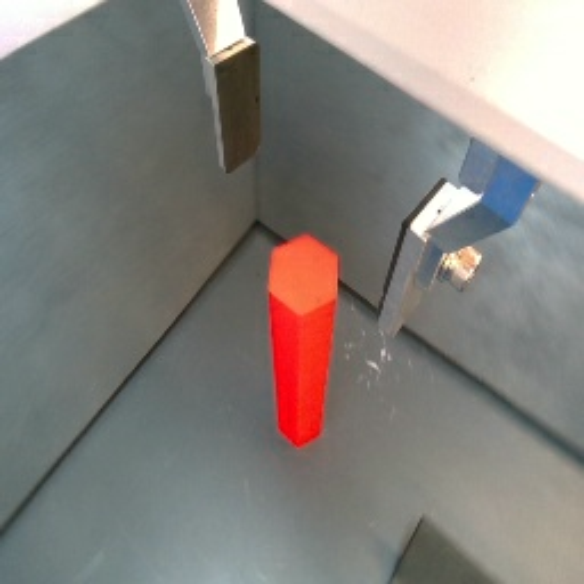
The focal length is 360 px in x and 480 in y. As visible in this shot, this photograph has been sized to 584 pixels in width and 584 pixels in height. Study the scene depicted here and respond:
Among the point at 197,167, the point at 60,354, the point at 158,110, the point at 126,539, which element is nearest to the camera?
the point at 126,539

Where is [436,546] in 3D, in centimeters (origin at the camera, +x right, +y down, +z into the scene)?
(10.1, 12.6, 23.6)

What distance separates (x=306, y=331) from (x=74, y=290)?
0.218 m

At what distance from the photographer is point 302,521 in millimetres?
275

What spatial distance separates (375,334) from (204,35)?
276 millimetres

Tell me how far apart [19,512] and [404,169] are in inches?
15.34

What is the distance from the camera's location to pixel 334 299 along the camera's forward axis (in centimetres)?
18.5

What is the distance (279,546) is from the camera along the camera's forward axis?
26.7cm

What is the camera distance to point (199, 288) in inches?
14.47

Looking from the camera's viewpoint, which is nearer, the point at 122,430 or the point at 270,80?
the point at 122,430

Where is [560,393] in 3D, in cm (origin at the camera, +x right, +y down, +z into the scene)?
(22.6, 6.1, 29.0)

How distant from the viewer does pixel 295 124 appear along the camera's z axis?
1.245 ft

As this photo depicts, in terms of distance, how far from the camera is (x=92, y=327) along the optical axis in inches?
12.07

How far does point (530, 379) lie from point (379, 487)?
5.74 inches

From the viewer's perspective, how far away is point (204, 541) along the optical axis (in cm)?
26.9

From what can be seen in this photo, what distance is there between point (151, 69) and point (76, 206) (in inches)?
4.81

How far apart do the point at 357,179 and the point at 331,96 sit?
6.6 centimetres

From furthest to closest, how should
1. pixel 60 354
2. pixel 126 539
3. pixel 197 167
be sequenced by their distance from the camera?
pixel 197 167 > pixel 60 354 > pixel 126 539

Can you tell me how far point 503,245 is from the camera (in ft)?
0.988

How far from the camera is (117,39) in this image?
1.056ft

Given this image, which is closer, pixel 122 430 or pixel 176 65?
pixel 122 430

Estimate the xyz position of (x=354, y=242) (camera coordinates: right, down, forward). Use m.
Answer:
(0.071, -0.039, 0.363)
